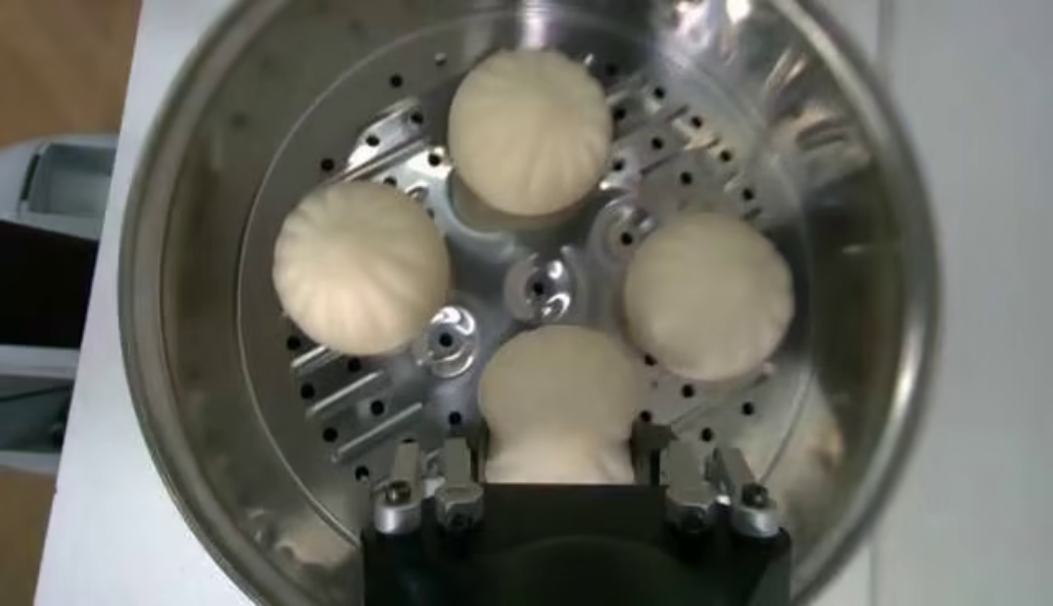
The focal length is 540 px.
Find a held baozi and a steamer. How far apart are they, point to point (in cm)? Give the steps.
Held baozi: pixel (560, 386), depth ≈ 22.3 cm
Steamer: pixel (183, 330), depth ≈ 20.4 cm
Gap across the image ≈ 14.7 cm
Depth gap = 22.3 − 20.4 = 1.9 cm
Distance = √(gap across the image² + depth gap²) = √(14.7² + 1.9²) = 14.8 cm
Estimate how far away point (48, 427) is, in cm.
88.1
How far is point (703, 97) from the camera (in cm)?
26.5
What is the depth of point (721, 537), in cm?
14.7
